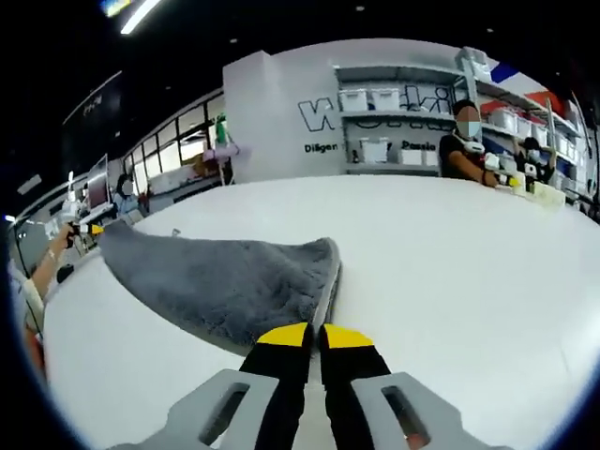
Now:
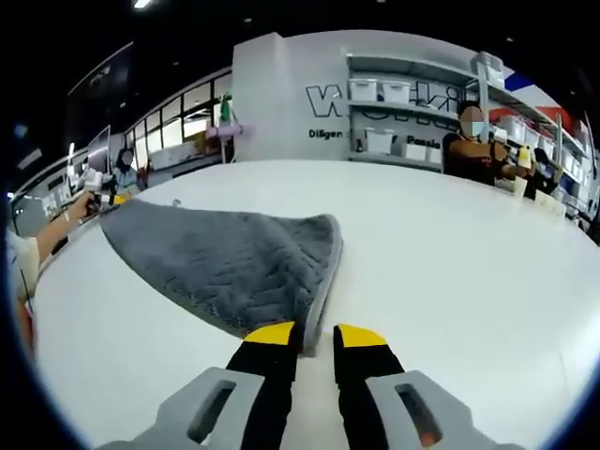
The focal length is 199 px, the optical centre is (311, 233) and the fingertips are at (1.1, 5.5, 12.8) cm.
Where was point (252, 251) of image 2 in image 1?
[256, 276]
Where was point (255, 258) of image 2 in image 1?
[259, 281]
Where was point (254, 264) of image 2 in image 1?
[259, 287]
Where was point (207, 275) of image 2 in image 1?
[215, 299]
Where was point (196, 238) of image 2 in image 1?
[200, 266]
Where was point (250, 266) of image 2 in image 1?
[256, 289]
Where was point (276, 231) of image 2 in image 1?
[277, 256]
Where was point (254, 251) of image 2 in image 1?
[258, 276]
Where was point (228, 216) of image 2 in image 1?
[230, 244]
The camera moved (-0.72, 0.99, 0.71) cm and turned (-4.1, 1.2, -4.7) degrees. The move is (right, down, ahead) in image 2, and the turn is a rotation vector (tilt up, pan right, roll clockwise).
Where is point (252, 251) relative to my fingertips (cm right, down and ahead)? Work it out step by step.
In image 1: (256, 276)
Lens distortion: small
Corrected for the turn = (256, 276) rotated by (4.1, -1.2, 4.7) degrees = (249, 257)
Parallax in y = 257 - 251 = 6 px, too small to triangulate
Depth by eye: about 18.7 cm
Right of the camera: about -5.7 cm
Down from the camera: about 1.7 cm
From the fingertips = (right, down, depth) - fingertips = (-5.7, 1.7, 18.7) - (1.1, 5.5, 12.8) = (-6.8, -3.8, 5.9) cm
Between the fingers? no
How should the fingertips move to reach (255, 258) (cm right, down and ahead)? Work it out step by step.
In image 1: (259, 281)
Lens distortion: small
Corrected for the turn = (259, 281) rotated by (4.1, -1.2, 4.7) degrees = (252, 262)
Parallax in y = 262 - 258 = 4 px, too small to triangulate
Depth by eye: about 17.8 cm
Right of the camera: about -5.2 cm
Down from the camera: about 2.3 cm
From the fingertips = (right, down, depth) - fingertips = (-5.2, 2.3, 17.8) - (1.1, 5.5, 12.8) = (-6.3, -3.2, 5.0) cm
Between the fingers? no
